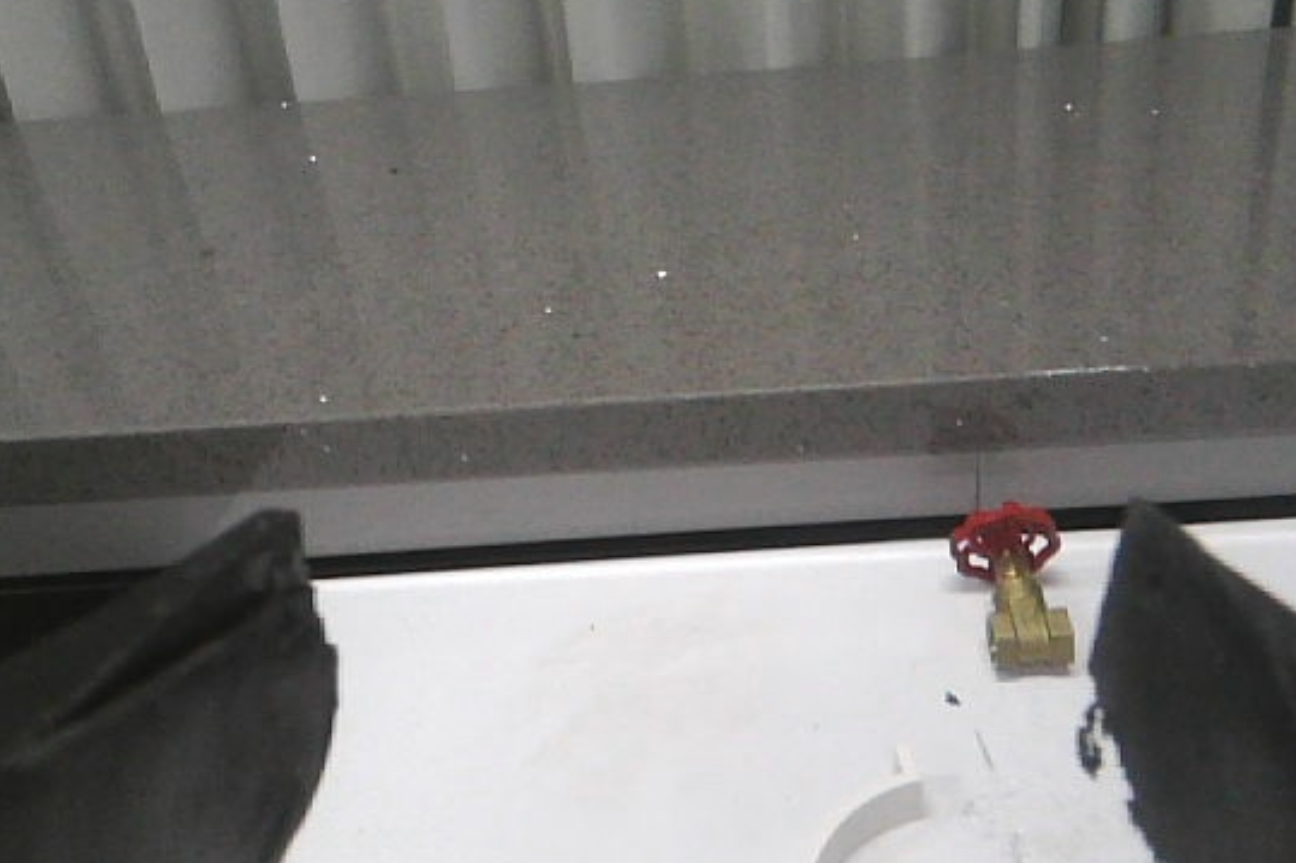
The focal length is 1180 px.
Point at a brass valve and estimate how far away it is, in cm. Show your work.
Pixel: (1003, 544)
Endpoints: (994, 510), (1042, 666)
Size in pixels = sqrt((1042 - 994)**2 + (666 - 510)**2) = 163 px
Real size ~ 7.2 cm
Depth = focal length * real size / size in pixels = 1180 * 7.2 / 163 = 52.1 cm
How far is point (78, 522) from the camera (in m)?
0.611
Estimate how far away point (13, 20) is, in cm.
113.3
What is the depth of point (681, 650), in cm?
54.8
